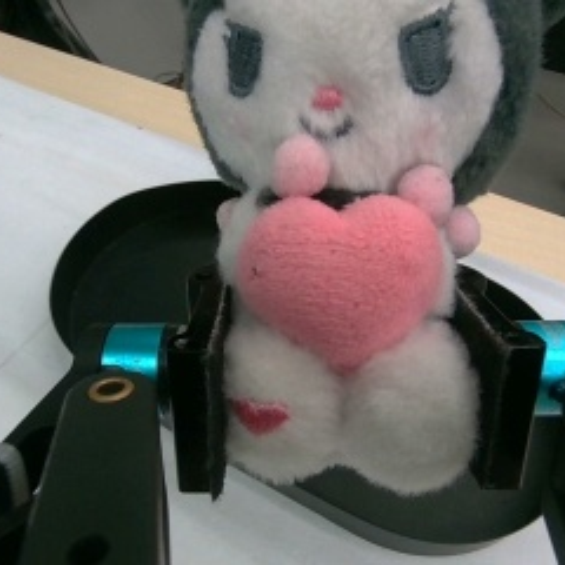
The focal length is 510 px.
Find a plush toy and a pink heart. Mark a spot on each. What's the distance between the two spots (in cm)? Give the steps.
Plush toy: at (359, 95), depth ≈ 7.8 cm
Pink heart: at (337, 269), depth ≈ 7.5 cm
Offset across the image ≈ 2.7 cm
Depth offset = 7.8 - 7.5 = 0.3 cm
Distance = √(offset across the image² + depth offset²) = √(2.7² + 0.3²) = 2.7 cm
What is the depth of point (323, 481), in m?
0.25
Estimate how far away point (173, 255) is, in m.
0.34
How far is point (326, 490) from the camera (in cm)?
24.9
